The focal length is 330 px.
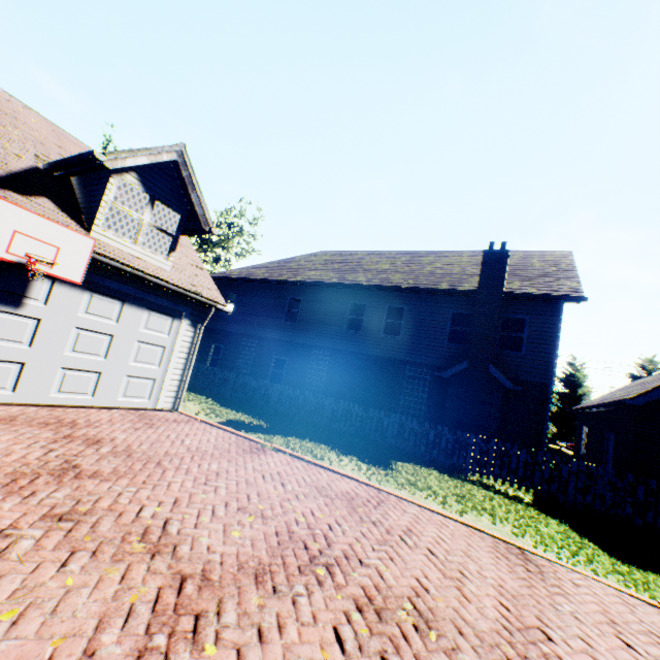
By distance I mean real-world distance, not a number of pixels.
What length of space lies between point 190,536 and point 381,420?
9.03m

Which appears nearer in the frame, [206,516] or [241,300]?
[206,516]

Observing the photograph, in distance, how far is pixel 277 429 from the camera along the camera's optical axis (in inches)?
410

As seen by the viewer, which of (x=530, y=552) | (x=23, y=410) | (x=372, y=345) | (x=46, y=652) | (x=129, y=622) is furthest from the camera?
(x=372, y=345)

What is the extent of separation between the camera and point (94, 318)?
776cm

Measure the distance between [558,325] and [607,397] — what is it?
6070 mm

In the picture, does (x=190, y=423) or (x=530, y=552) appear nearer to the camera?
(x=530, y=552)

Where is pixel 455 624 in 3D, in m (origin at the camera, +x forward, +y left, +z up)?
(3.33, -1.26, -2.97)

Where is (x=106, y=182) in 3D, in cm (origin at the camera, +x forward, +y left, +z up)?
(790, 534, 354)

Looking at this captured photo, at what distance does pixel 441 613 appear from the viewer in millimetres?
3451

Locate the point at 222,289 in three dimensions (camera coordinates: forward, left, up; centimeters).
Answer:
(2186, 714, 270)

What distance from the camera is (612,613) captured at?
4.43 meters

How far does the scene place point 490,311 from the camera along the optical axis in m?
13.4

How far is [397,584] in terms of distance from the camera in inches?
148

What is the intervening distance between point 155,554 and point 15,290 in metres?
6.30

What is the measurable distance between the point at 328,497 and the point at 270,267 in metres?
18.4

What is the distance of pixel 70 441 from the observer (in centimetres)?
556

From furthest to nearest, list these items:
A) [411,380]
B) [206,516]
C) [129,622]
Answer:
[411,380]
[206,516]
[129,622]

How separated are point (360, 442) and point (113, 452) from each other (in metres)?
7.69

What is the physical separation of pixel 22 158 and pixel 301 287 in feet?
41.2

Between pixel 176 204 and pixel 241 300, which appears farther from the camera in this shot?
pixel 241 300

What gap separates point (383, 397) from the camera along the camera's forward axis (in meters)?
15.2

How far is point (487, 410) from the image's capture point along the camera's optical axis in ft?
41.4
